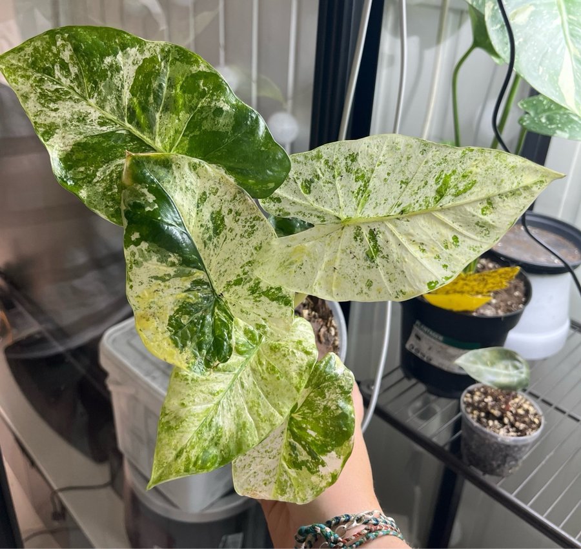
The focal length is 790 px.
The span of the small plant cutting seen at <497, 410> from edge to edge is 68 mm.
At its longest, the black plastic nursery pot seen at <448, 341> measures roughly 132 mm.
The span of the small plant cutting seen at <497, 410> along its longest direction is 112 mm.
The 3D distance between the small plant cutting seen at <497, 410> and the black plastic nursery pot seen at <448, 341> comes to 76 mm.
